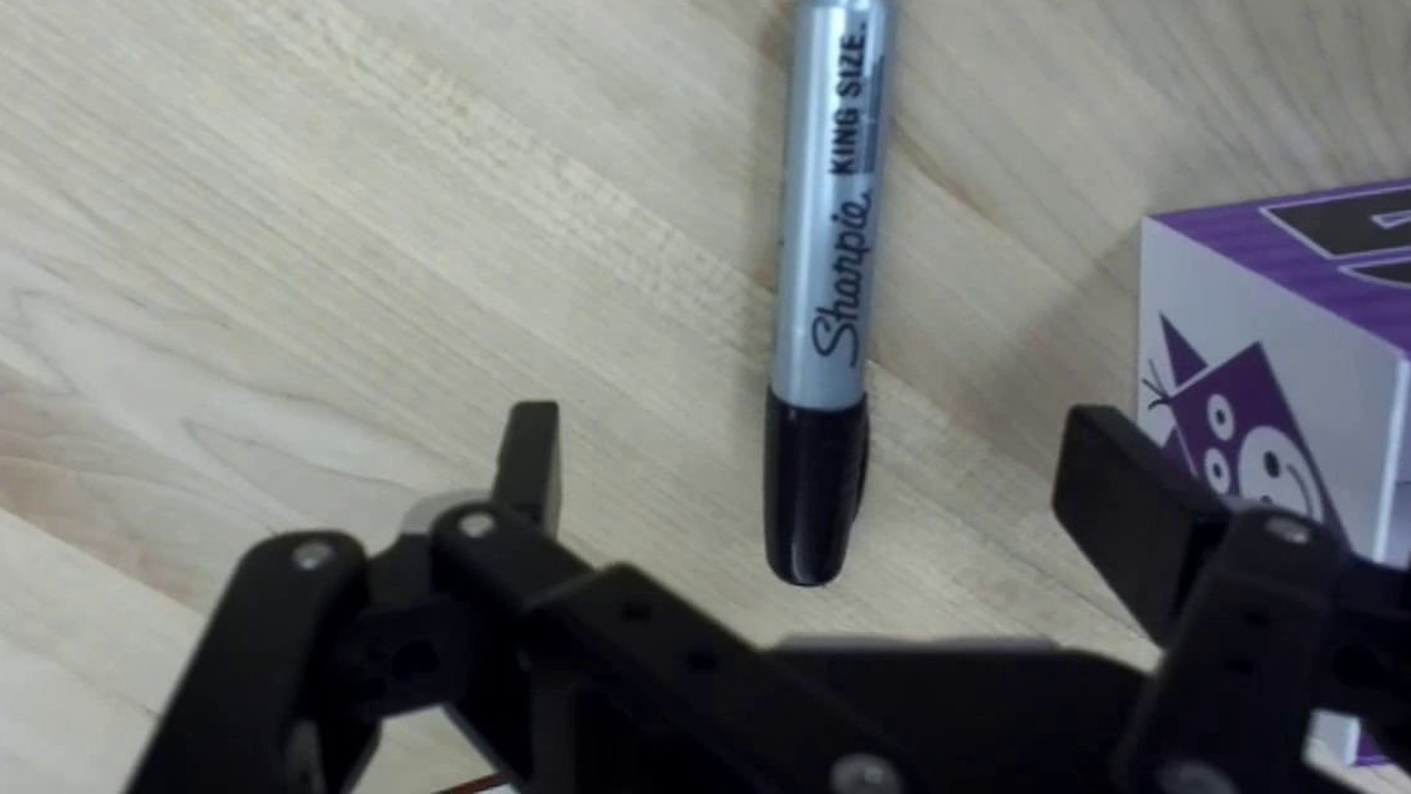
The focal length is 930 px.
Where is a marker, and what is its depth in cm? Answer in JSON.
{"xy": [849, 5], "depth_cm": 17.8}
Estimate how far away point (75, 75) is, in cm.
20.6
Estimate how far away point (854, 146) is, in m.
0.185
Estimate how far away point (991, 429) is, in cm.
23.2
